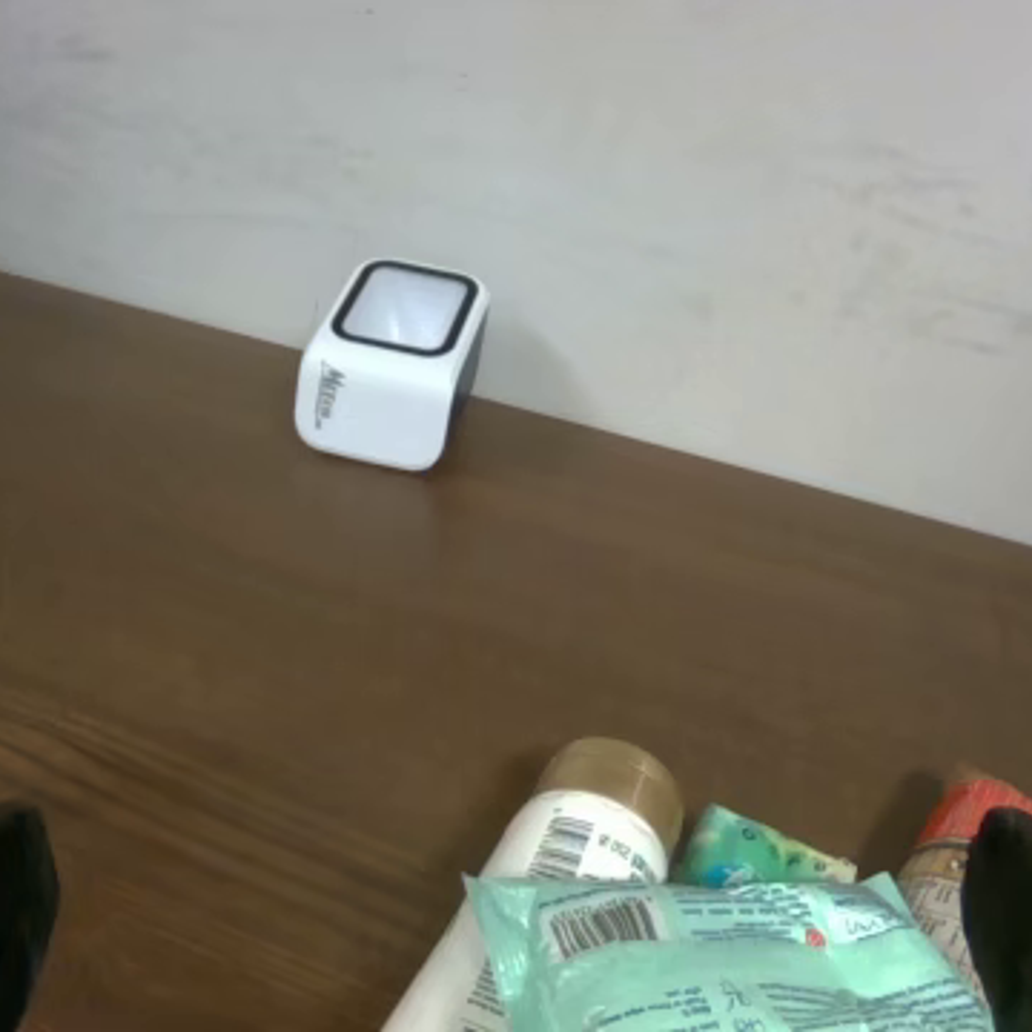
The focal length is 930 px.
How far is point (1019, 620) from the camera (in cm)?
50.9
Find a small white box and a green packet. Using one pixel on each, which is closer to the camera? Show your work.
Small white box: pixel (394, 345), depth ≈ 54.0 cm
Green packet: pixel (617, 956), depth ≈ 20.3 cm
Comparison: 20.3 < 54.0
Closer to the camera: green packet
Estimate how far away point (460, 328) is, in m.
0.56
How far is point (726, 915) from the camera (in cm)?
22.3
